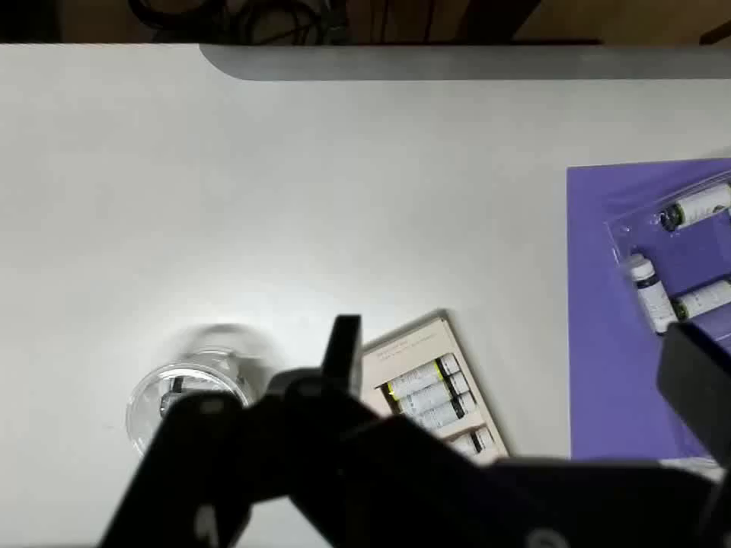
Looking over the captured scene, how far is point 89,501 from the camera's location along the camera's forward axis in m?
0.63

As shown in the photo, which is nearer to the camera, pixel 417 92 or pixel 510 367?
pixel 417 92

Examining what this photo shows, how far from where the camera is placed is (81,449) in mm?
622

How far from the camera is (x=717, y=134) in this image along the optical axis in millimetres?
550

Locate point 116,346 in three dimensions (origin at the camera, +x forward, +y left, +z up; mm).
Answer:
(604, 258, -76)

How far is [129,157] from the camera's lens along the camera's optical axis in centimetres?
57.3

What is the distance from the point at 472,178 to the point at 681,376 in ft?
1.45

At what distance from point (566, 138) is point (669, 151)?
0.358 ft

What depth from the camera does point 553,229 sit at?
57.0 cm

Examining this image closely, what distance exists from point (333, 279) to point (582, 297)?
26.4cm

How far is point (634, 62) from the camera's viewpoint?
54.5 cm

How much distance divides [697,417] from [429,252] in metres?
0.45

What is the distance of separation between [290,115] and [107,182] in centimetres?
19.3

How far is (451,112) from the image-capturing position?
55.7 centimetres

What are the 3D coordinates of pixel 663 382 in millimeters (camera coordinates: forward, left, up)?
(154, -85, -31)

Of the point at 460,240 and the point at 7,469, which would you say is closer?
the point at 460,240

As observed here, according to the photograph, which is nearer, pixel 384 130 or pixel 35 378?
pixel 384 130

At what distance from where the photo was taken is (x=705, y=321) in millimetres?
573

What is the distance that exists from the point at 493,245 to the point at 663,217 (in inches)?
6.88

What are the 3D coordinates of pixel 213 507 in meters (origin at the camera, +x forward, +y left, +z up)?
(0.089, 0.023, -0.036)

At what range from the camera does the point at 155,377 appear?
54.8 centimetres
